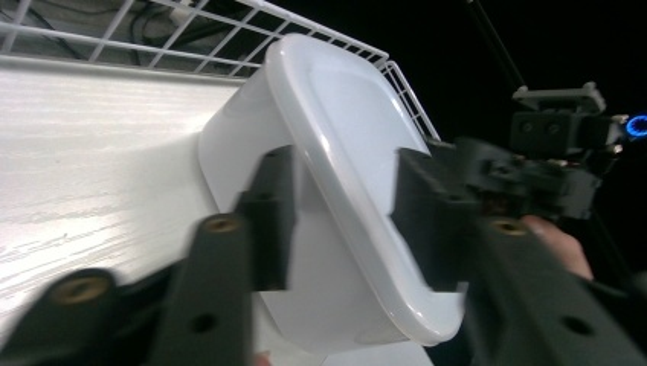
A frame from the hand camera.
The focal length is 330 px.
Input: Camera distance of the spot at pixel (124, 176)? Measure in cm.
Output: Roughly 31.4cm
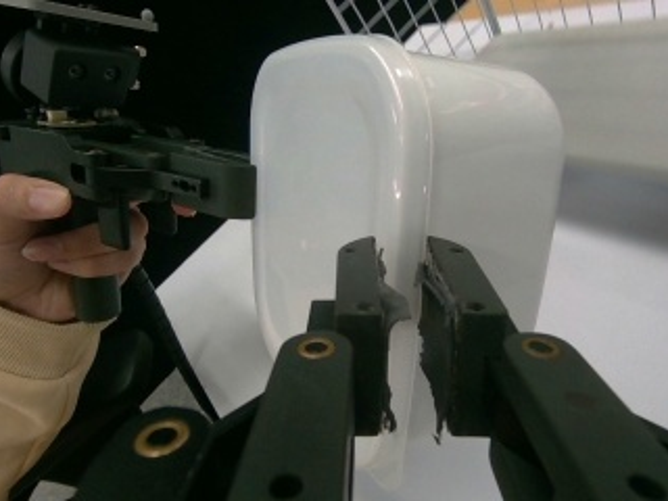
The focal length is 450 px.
Input: Camera distance of the spot at pixel (305, 199)? Measure in cm.
Output: Roughly 18.1cm
